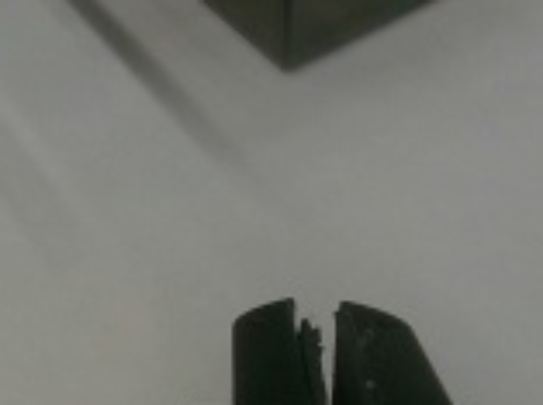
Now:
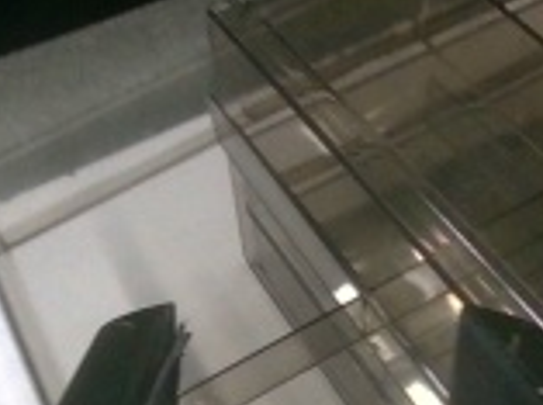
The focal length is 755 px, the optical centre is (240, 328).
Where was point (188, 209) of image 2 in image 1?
out of view
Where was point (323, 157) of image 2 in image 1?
out of view
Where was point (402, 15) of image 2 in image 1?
out of view
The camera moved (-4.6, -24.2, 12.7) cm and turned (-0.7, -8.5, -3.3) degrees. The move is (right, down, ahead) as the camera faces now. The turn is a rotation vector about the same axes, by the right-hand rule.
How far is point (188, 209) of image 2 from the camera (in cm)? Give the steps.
Match in image 1: out of view, so can't triangulate
Depth by eye ≈ 28.9 cm
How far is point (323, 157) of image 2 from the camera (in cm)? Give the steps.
Match in image 1: out of view, so can't triangulate
Depth by eye ≈ 16.0 cm
